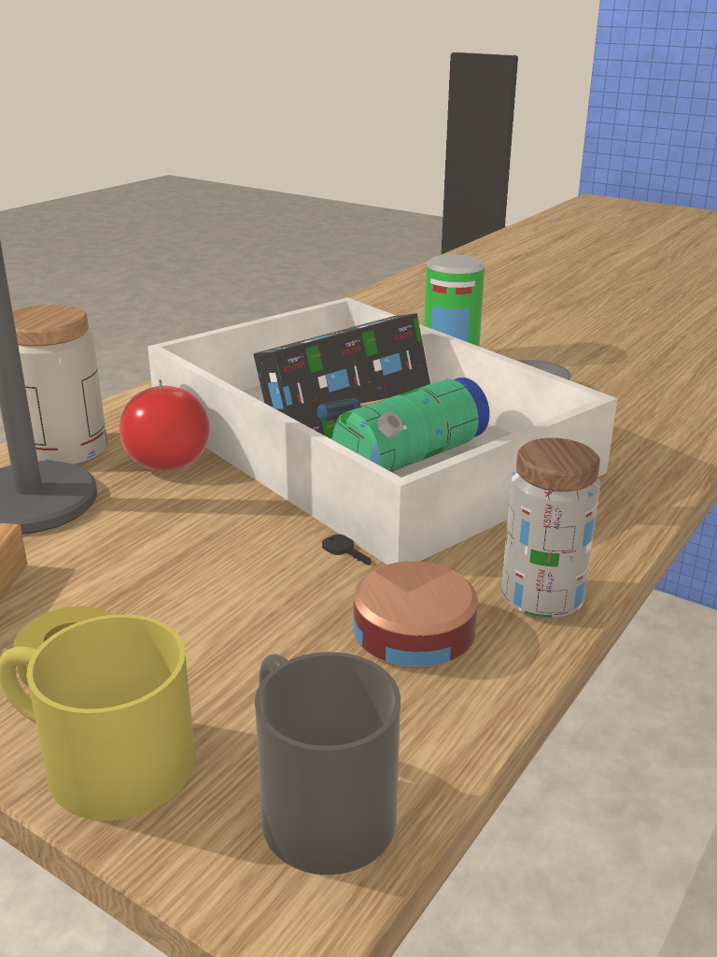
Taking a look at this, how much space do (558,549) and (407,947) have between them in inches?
40.50

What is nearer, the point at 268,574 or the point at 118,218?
the point at 268,574

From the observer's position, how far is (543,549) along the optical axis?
2.138 feet

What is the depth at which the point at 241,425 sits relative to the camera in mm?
860

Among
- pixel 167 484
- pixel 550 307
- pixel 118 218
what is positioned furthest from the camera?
pixel 118 218

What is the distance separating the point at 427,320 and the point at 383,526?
0.42 m

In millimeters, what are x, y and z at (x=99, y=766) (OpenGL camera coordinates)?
(-136, -151, -502)

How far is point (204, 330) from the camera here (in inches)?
153.24

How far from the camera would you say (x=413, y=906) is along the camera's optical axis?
487mm

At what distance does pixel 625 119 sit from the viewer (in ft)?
6.22

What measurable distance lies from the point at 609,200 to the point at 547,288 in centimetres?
65.6

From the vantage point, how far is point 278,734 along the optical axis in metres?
0.46

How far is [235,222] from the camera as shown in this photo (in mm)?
5548

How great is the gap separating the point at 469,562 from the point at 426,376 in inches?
11.33

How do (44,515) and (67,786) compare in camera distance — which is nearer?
(67,786)

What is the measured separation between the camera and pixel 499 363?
0.94 m

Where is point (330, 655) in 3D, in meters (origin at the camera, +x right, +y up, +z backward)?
(-0.015, -0.095, -0.512)

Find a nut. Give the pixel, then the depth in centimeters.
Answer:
(389, 424), 81.7 centimeters
